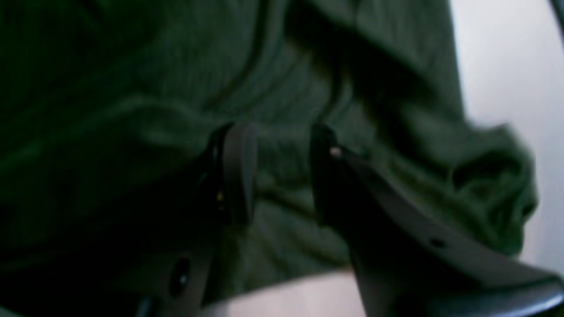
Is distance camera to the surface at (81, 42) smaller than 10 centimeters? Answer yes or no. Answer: No
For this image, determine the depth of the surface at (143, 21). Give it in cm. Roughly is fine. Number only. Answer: 16
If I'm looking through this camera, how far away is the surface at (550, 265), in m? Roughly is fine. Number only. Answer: 0.20
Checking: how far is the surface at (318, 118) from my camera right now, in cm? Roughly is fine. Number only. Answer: 18
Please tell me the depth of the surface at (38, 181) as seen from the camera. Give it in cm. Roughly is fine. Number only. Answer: 15
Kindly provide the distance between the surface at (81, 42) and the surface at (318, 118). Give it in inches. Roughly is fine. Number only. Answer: 7
